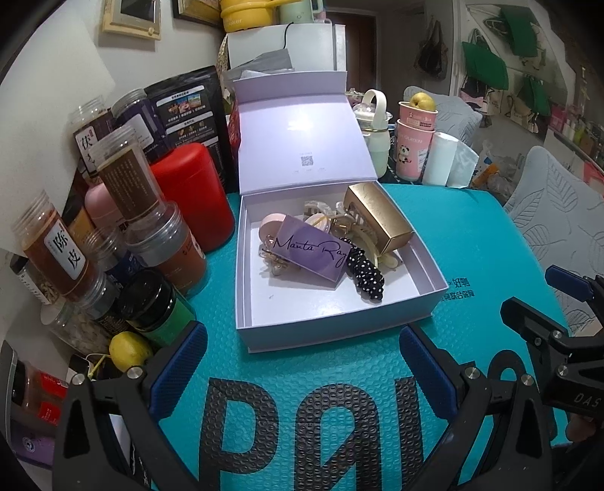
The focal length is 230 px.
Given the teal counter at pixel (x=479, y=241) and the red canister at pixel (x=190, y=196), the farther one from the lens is the teal counter.
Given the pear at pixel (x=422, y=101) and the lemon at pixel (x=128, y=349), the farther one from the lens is the pear.
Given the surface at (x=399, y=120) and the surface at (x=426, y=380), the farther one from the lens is the surface at (x=399, y=120).
